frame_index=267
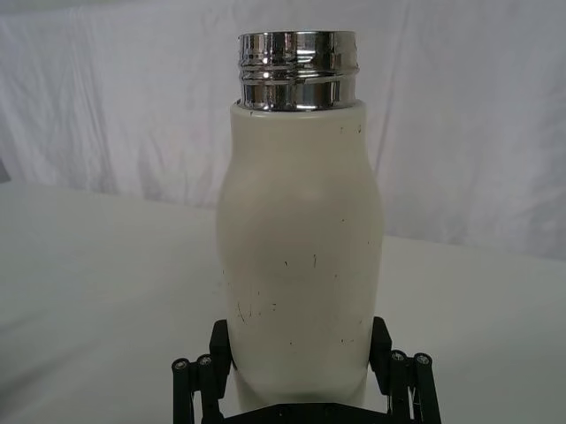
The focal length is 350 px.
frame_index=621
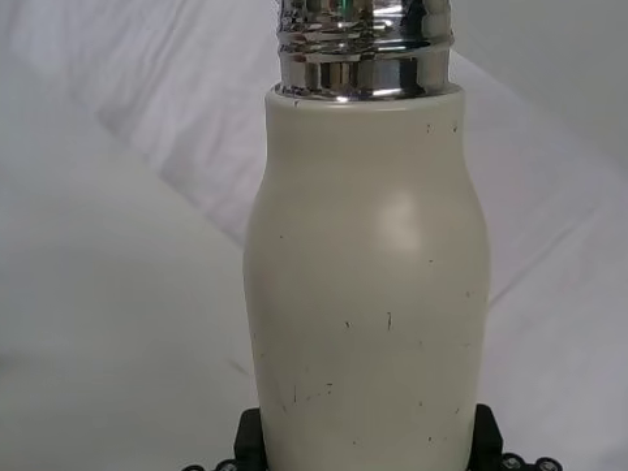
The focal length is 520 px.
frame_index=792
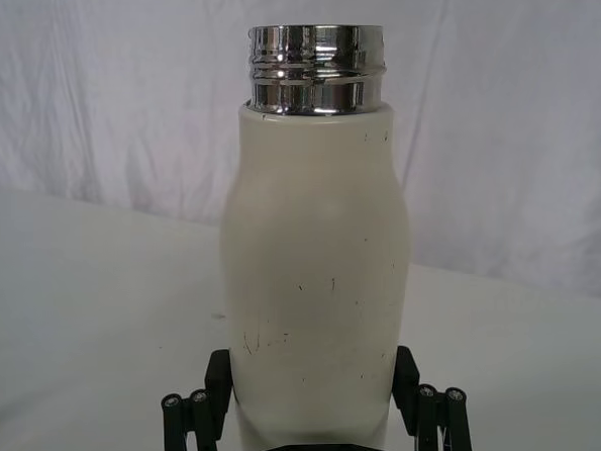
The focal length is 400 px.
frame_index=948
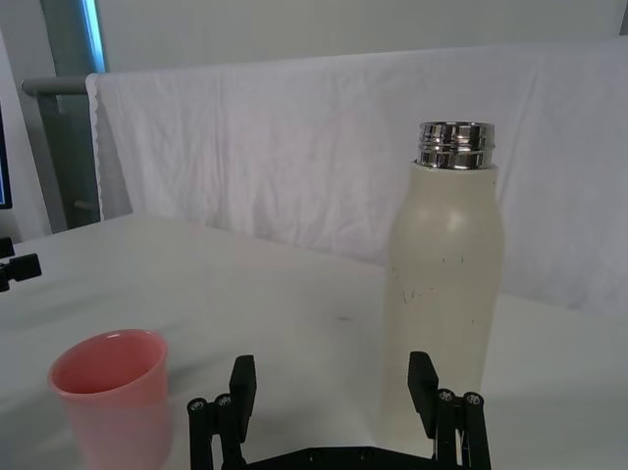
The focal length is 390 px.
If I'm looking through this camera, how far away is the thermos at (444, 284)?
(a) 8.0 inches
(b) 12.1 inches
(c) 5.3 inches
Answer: (a) 8.0 inches
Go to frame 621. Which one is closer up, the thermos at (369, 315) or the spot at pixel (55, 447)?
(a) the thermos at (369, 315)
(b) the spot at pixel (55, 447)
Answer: (a) the thermos at (369, 315)
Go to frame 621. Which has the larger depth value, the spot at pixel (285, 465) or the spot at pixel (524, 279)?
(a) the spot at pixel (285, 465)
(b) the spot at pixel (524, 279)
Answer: (b) the spot at pixel (524, 279)
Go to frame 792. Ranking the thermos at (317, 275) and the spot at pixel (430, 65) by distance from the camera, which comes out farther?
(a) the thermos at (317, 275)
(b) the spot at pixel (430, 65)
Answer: (b) the spot at pixel (430, 65)
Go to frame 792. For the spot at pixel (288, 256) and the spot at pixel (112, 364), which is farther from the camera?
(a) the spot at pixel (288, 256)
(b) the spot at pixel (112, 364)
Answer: (b) the spot at pixel (112, 364)
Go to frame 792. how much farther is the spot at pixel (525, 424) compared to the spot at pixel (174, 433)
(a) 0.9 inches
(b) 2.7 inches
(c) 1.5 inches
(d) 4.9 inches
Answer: (d) 4.9 inches
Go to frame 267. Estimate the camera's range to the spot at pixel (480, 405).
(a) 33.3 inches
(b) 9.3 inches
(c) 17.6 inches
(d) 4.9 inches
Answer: (b) 9.3 inches
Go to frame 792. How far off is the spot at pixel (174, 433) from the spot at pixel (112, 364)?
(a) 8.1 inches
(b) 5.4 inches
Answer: (a) 8.1 inches
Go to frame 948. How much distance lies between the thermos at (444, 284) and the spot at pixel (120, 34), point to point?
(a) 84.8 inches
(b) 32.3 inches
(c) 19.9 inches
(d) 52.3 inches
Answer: (d) 52.3 inches
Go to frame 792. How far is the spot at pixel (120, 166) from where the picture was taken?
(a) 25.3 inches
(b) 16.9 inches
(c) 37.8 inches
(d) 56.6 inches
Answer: (a) 25.3 inches
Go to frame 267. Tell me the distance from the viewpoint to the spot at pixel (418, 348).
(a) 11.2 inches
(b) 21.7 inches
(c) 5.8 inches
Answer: (a) 11.2 inches
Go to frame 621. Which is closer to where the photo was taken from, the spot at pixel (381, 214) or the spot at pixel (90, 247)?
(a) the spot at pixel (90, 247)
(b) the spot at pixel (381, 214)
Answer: (b) the spot at pixel (381, 214)
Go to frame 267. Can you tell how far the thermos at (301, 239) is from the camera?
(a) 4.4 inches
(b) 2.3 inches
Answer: (a) 4.4 inches
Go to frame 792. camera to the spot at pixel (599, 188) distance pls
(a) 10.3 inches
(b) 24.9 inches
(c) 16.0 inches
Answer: (c) 16.0 inches
